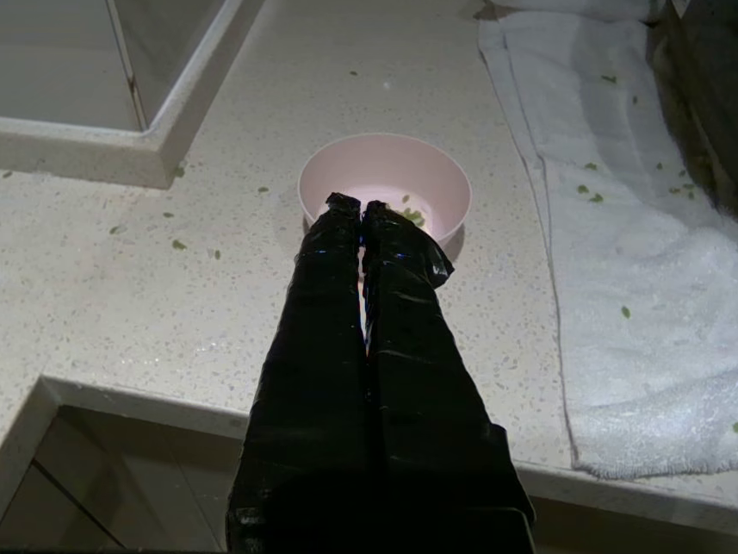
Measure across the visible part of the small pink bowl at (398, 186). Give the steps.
Actual span: about 12.0 cm
Opposite edges: (302, 170), (471, 199)
Span in pixels = sqrt((471 - 302)^2 + (199 - 170)^2) = 171 px
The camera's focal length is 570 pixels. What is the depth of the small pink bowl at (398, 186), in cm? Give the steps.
Depth = focal length * actual span / span in pixels = 570 * 12.0 / 171 = 40.0 cm
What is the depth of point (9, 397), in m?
0.338
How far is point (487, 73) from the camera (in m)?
0.557
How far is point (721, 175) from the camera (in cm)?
43.4
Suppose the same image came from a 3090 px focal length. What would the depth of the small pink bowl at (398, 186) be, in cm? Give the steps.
Depth = focal length * actual span / span in pixels = 3090 * 12.0 / 171 = 216.8 cm
